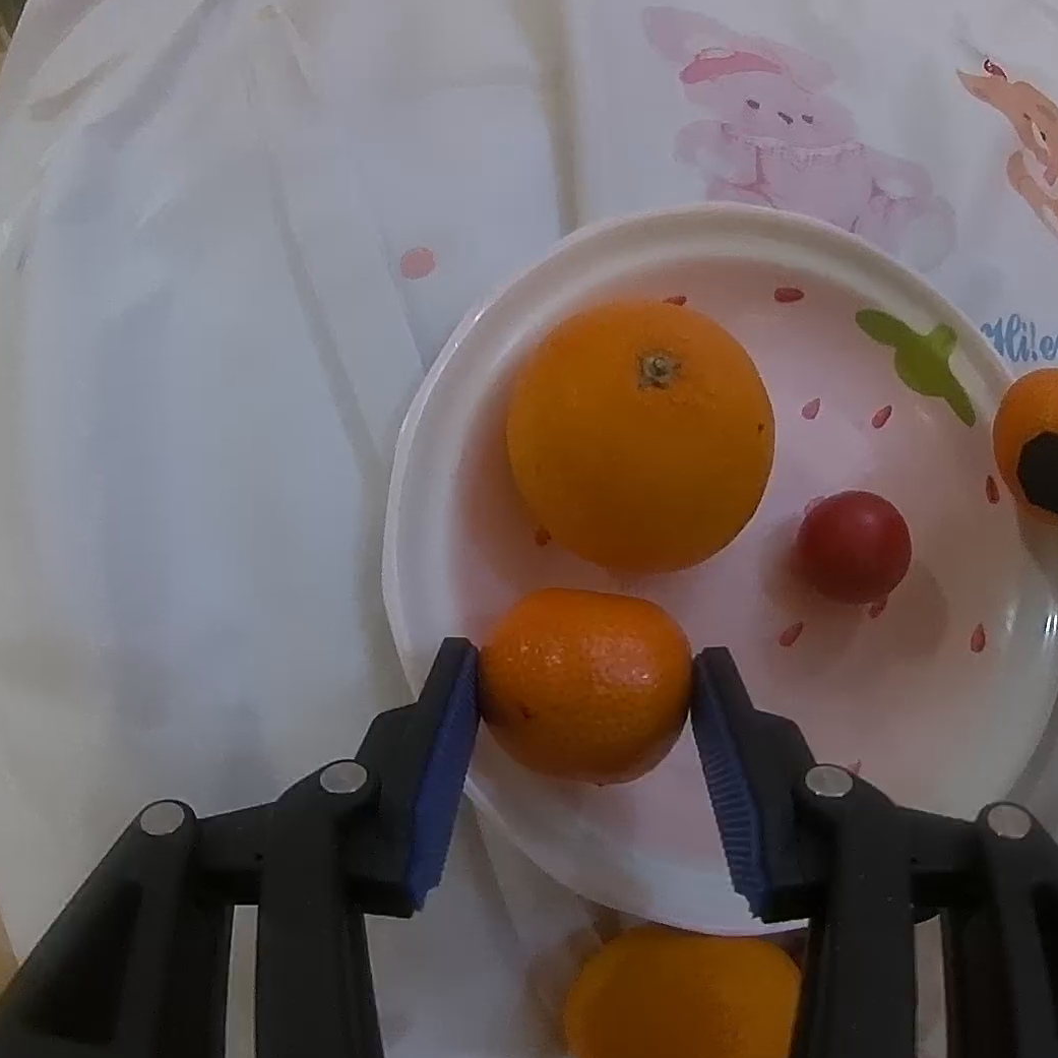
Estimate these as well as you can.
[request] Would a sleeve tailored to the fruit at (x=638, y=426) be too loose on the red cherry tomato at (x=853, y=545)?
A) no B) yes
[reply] B) yes
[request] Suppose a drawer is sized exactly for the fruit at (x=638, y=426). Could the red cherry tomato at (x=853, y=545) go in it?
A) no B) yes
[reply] B) yes
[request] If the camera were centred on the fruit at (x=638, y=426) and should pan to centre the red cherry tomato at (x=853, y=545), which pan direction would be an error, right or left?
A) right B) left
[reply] B) left
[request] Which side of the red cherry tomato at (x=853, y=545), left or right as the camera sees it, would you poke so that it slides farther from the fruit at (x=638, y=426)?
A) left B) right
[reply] A) left
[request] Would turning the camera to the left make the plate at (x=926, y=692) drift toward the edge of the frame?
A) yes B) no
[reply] A) yes
